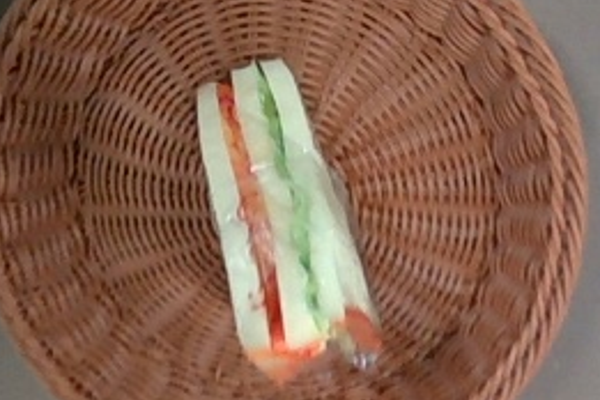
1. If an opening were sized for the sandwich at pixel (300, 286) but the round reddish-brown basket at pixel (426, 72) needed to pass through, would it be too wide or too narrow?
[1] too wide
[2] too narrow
2
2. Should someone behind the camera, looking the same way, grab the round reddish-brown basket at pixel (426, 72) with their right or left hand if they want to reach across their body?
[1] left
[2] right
1
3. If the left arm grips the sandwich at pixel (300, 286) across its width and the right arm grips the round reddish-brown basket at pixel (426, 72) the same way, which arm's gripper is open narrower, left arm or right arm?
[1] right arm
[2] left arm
2
